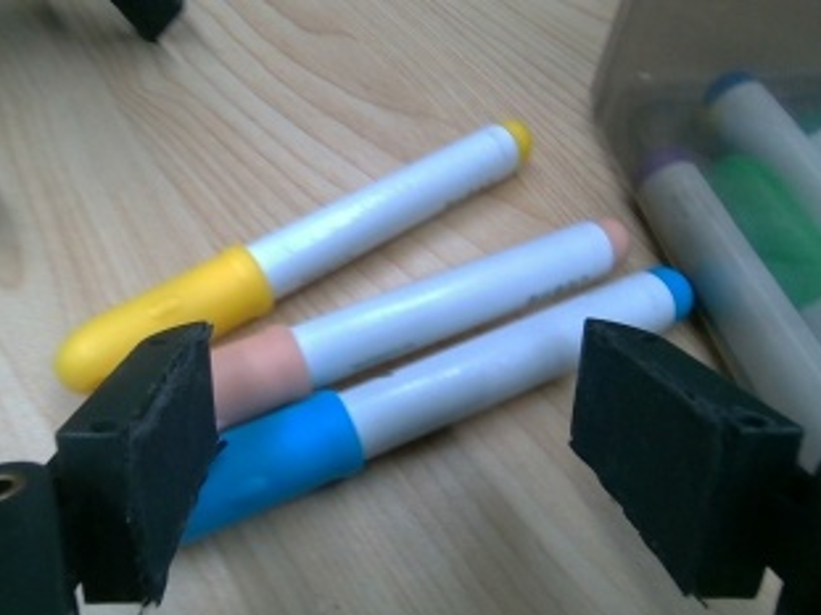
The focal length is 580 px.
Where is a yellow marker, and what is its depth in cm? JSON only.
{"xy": [228, 291], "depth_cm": 12.5}
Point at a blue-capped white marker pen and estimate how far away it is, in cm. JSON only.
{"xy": [304, 444], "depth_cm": 10.7}
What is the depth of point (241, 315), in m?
0.127
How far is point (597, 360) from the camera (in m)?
0.088
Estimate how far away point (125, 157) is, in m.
0.167
